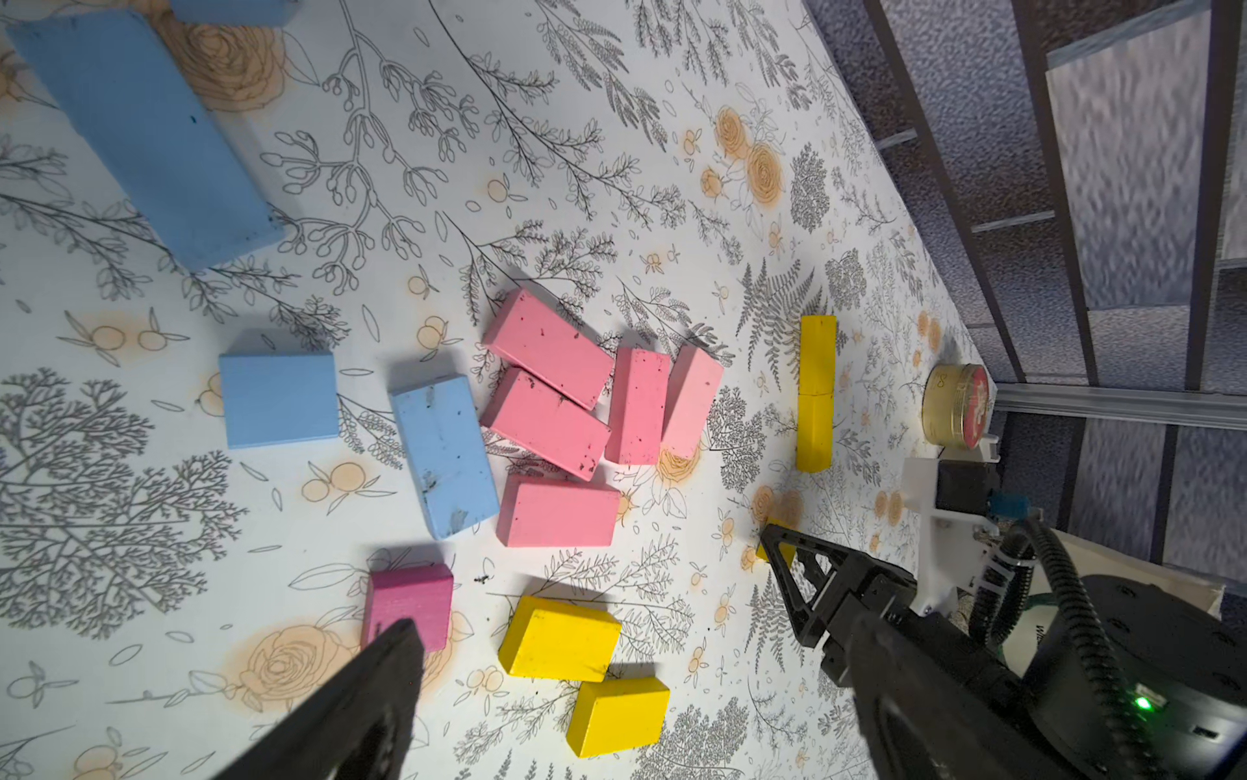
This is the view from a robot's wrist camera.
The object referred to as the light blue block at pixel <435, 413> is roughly 0.059m long.
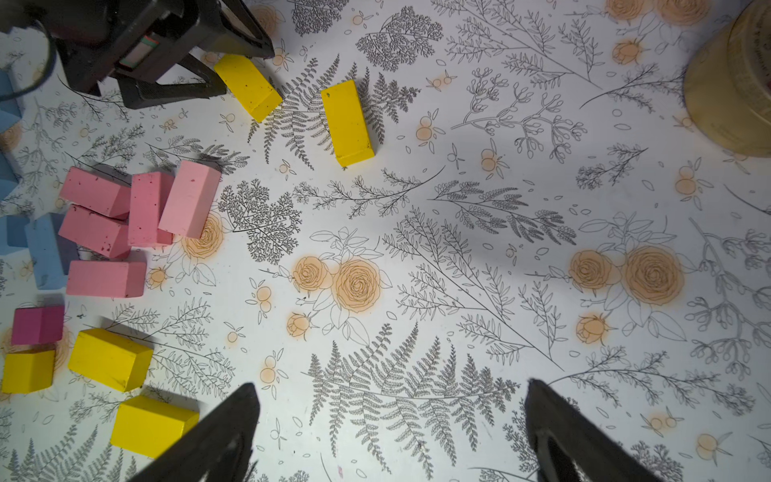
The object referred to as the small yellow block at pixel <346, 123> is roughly 0.063m long.
